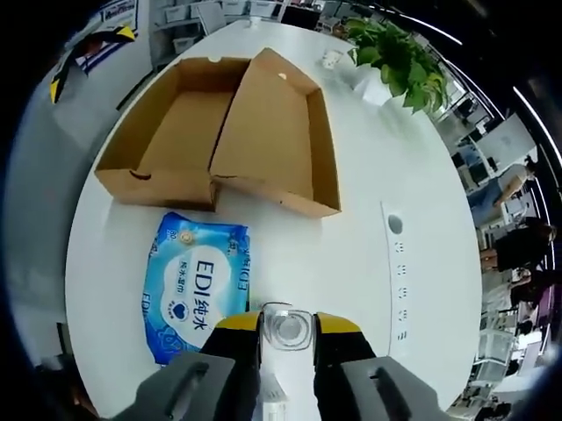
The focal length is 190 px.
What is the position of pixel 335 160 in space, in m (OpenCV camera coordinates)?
(0.069, -0.098, 0.255)

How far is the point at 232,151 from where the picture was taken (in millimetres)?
172

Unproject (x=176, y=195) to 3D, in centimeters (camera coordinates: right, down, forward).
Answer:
(-12.5, -3.5, 18.1)

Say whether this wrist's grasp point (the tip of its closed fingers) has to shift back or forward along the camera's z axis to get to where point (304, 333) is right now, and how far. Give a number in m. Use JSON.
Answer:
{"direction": "back", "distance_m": 0.038}

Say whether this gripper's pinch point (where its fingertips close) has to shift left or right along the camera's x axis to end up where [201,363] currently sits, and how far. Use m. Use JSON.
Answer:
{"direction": "left", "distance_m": 0.043}

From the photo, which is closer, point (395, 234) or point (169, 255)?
point (169, 255)

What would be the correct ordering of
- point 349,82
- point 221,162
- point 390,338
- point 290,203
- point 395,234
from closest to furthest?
point 221,162, point 290,203, point 390,338, point 395,234, point 349,82

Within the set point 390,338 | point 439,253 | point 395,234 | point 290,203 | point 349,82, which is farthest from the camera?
point 349,82

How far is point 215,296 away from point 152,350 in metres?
0.107

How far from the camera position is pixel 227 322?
0.086 meters

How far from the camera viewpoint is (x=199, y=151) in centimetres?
25.0

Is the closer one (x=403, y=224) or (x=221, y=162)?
(x=221, y=162)

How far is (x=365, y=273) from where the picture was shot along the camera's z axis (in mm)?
266

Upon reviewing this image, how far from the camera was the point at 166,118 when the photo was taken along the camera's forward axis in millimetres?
252

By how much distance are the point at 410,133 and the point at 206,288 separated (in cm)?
71.2

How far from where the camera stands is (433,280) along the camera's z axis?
310 millimetres

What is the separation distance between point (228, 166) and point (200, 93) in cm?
29.0

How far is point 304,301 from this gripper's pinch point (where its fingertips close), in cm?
11.1

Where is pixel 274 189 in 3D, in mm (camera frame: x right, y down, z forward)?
(-13, -35, 174)

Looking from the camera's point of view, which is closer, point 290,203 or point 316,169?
point 290,203

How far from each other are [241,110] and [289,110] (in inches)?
4.61

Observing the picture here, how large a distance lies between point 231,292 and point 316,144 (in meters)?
0.255

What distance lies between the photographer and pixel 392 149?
0.398 metres

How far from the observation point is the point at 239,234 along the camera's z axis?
0.646 feet

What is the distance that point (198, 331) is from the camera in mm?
152

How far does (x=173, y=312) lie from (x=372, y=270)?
283 millimetres

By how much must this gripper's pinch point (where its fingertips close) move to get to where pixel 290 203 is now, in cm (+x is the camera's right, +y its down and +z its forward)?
(-0.9, -8.0, 7.8)
